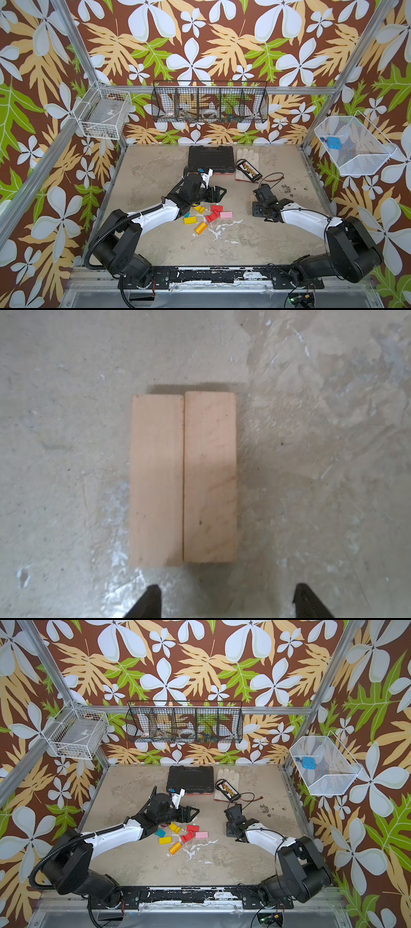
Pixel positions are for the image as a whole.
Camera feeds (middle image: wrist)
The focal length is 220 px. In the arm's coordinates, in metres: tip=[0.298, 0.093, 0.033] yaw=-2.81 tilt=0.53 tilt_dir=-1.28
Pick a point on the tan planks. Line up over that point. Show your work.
Tan planks: at (183, 481)
Going straight down, the gripper lands at: (223, 577)
Error right in the image: about -0.019 m
Error up in the image: about 0.048 m
Image right, in the arm's axes = (cos(yaw), sin(yaw)) = (cos(-2.81), sin(-2.81)) = (-0.946, -0.326)
Image up, in the arm's axes = (-sin(yaw), cos(yaw)) = (0.326, -0.946)
Move = error right * image right + error up * image up = -0.019 * (-0.946, -0.326) + 0.048 * (0.326, -0.946) = (0.034, -0.039) m
Target = tip + move = (0.298, 0.093) + (0.034, -0.039) = (0.332, 0.054) m
Distance to move = sqrt(0.034^2 + (-0.039)^2) = 0.052 m
Already lined up (within 0.02 m)? 0.052 >= 0.02, so no
